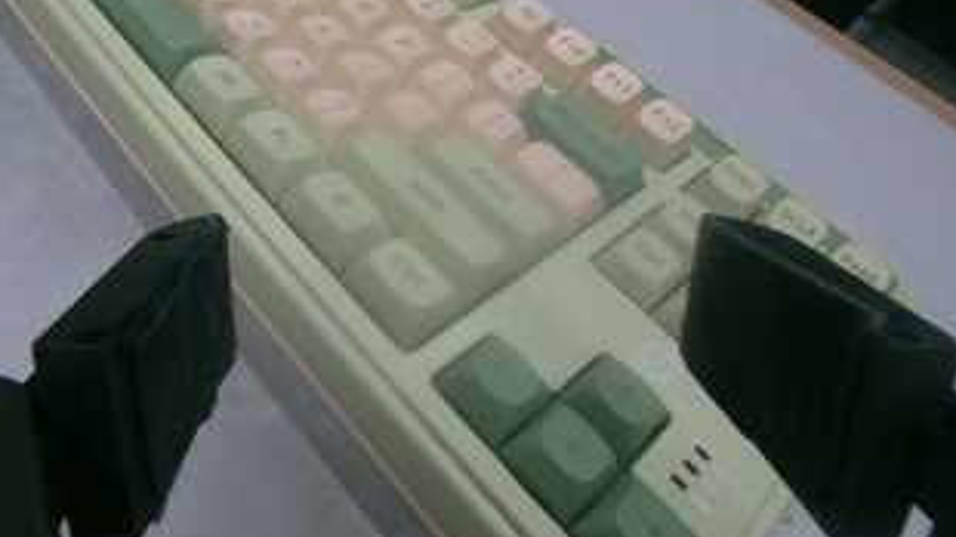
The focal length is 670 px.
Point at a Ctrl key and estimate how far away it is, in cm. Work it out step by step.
Pixel: (396, 282)
Edges: (367, 250), (437, 328)
Size in the image = sqrt((437 - 367)^2 + (328 - 250)^2) = 105 px
Real size: about 2.2 cm
Depth = focal length * real size / size in the image = 670 * 2.2 / 105 = 14.0 cm
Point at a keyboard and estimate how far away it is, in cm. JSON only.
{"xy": [464, 183], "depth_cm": 16.7}
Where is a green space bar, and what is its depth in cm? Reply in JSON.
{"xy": [164, 32], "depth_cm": 17.5}
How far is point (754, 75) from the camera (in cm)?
32.8
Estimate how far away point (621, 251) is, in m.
0.167
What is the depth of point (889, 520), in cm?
7.1
